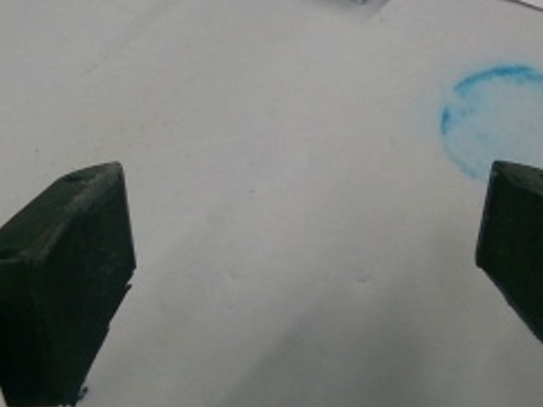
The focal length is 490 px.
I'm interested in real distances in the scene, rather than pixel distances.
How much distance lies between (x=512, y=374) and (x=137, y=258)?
10.7cm

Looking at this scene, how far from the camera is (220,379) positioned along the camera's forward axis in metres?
0.123

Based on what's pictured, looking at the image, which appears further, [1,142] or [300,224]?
[1,142]

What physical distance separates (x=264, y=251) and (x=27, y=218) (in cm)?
7.3

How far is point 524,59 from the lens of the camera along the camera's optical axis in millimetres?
160

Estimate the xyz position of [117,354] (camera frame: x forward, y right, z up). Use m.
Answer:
(0.133, -0.043, -0.042)

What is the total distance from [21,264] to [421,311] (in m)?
0.092

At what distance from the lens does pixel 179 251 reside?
147mm

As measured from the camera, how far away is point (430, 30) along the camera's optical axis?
17.7 cm

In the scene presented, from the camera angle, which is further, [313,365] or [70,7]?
[70,7]

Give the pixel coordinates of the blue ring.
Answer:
[524,124]

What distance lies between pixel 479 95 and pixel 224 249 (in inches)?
3.73

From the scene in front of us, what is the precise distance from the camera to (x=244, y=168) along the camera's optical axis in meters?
0.160

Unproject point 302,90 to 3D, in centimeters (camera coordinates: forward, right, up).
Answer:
(17.4, 1.1, 4.0)

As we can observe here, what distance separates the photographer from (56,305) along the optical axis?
7.4 cm

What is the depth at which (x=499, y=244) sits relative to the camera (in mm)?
93

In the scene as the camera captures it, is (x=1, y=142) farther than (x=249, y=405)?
Yes

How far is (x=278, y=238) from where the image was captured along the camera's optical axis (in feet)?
0.467
